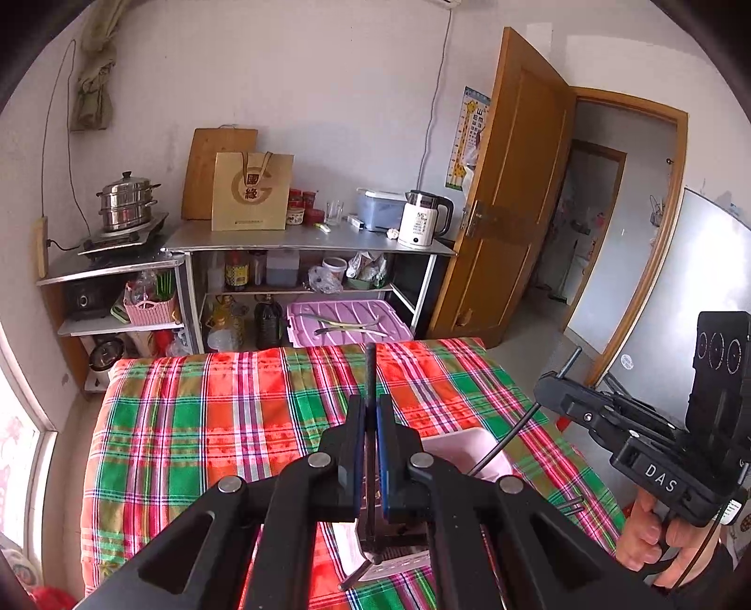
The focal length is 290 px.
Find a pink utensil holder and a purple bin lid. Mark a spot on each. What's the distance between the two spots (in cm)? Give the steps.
Pink utensil holder: at (473, 450), depth ≈ 26.4 cm
Purple bin lid: at (347, 321), depth ≈ 134.5 cm
Gap across the image ≈ 27.0 cm
Depth gap = 134.5 − 26.4 = 108.1 cm
Straight-line distance = √(gap across the image² + depth gap²) = √(27.0² + 108.1²) = 111.4 cm
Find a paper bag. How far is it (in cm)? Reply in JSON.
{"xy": [251, 193], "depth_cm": 96.3}
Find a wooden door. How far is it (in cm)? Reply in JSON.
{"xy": [512, 187], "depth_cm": 120.4}
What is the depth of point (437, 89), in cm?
115.6
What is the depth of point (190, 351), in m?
1.019
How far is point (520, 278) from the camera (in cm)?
170.3
